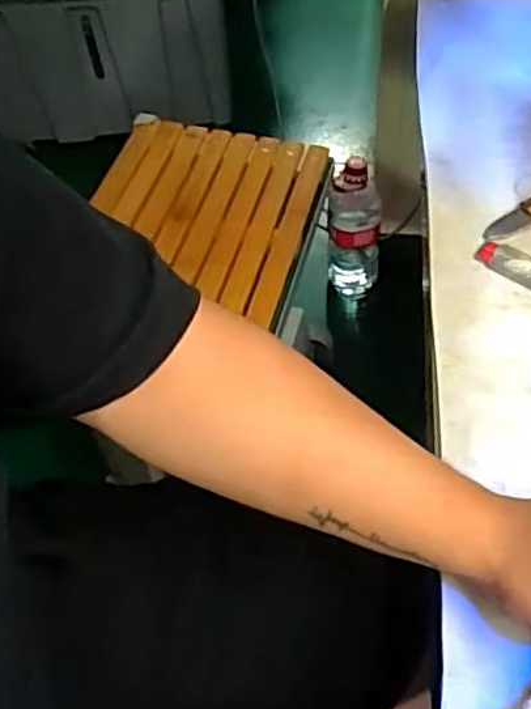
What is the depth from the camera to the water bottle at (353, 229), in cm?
148.3
